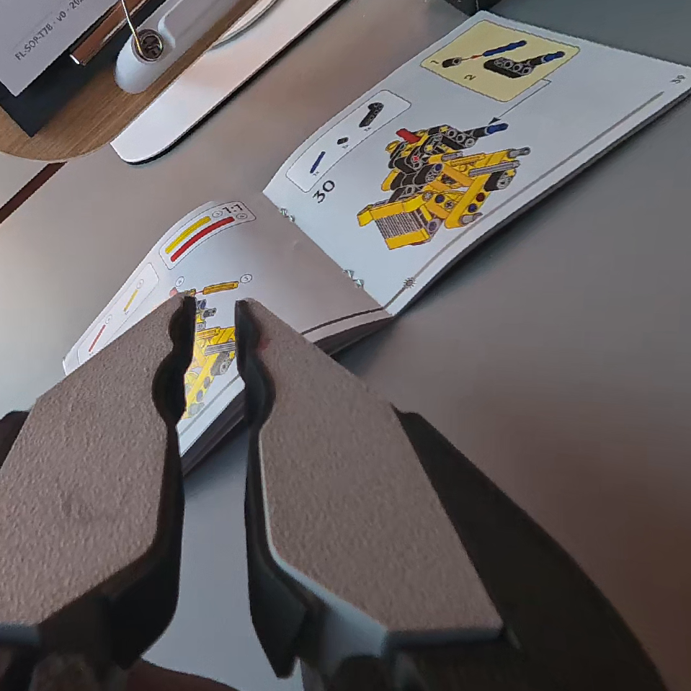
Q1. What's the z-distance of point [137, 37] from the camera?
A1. Somewhere near 21.1 cm.

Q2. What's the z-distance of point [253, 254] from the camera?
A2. Somewhere near 21.9 cm.

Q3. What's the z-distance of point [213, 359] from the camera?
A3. Somewhere near 19.3 cm.

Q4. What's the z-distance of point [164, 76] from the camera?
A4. Somewhere near 23.6 cm.

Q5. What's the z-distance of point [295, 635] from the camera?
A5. Somewhere near 7.2 cm.

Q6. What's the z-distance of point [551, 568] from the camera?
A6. Somewhere near 7.7 cm.

